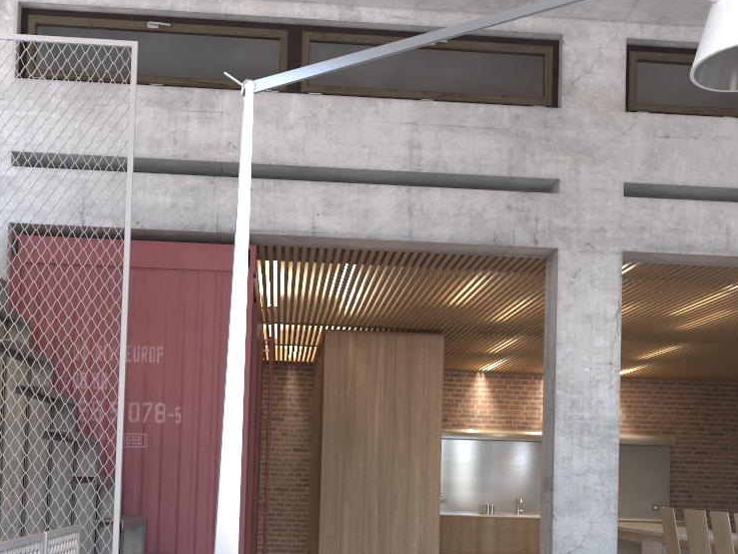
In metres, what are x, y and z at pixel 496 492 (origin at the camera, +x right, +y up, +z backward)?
(2.11, -3.51, -14.17)

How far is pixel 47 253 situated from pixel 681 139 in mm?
5159

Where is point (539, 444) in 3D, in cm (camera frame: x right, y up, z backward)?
(283, -275, -1442)

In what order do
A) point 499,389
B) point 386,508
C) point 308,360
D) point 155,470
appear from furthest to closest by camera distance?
point 499,389 → point 308,360 → point 386,508 → point 155,470

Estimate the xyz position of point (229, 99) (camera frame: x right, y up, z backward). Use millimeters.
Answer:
(-1101, 1366, -7271)

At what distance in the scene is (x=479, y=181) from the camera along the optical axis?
7.50 metres

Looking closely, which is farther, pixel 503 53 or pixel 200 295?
pixel 503 53

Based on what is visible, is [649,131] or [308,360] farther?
[308,360]

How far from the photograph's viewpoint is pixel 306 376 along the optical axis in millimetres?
14707

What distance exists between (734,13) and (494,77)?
401cm

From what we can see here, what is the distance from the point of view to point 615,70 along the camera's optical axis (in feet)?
25.1

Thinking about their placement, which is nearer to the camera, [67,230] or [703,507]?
[67,230]

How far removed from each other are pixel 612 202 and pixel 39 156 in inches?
180

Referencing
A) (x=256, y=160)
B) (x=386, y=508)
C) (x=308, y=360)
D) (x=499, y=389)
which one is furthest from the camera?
(x=499, y=389)

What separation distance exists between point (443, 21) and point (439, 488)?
5.47m

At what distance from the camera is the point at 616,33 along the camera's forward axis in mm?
7714

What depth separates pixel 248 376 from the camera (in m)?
6.89

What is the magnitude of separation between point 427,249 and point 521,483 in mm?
7986

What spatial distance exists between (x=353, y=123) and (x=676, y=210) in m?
2.69

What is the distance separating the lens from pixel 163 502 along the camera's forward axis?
662 cm

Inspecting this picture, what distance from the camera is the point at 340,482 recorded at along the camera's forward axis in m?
10.5

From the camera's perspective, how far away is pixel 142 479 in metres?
6.65

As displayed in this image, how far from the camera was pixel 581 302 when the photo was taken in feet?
23.6
